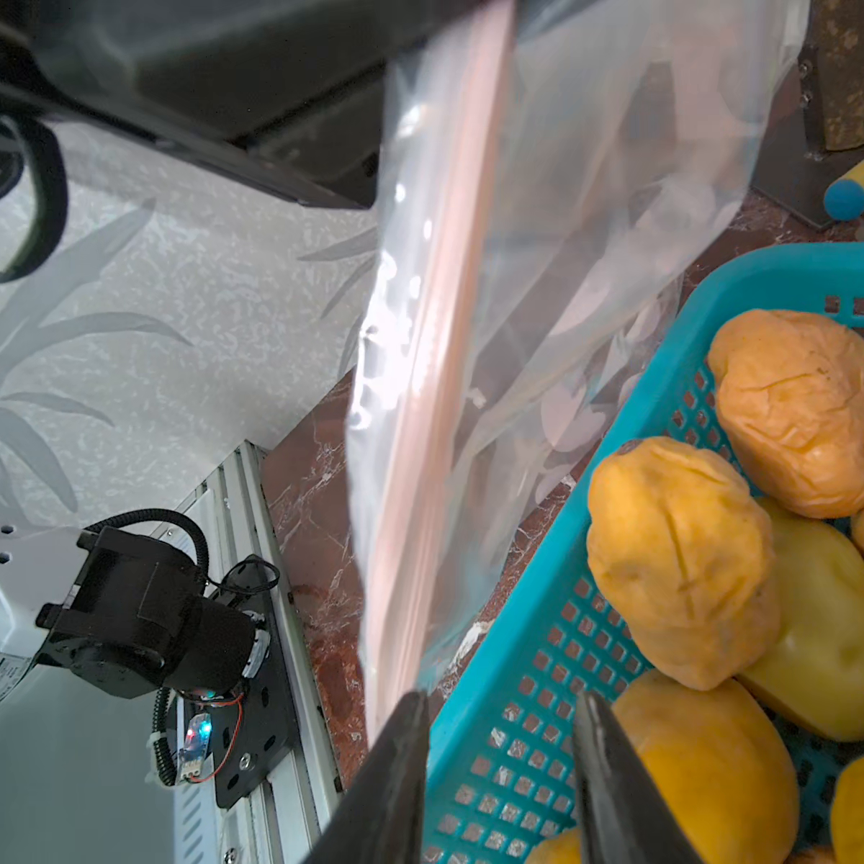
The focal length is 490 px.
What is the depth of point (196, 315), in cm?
57.1
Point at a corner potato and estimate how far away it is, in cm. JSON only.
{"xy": [798, 406], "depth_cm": 18.8}
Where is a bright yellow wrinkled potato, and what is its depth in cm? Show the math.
Position in the image: (678, 544)
Opposite edges: (612, 605), (759, 506)
Size in pixels = sqrt((759 - 612)**2 + (605 - 506)**2) = 177 px
Real size ~ 5.8 cm
Distance = focal length * real size / size in pixels = 490 * 5.8 / 177 = 16.1 cm
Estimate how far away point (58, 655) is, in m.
0.30
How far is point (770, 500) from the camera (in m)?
0.21
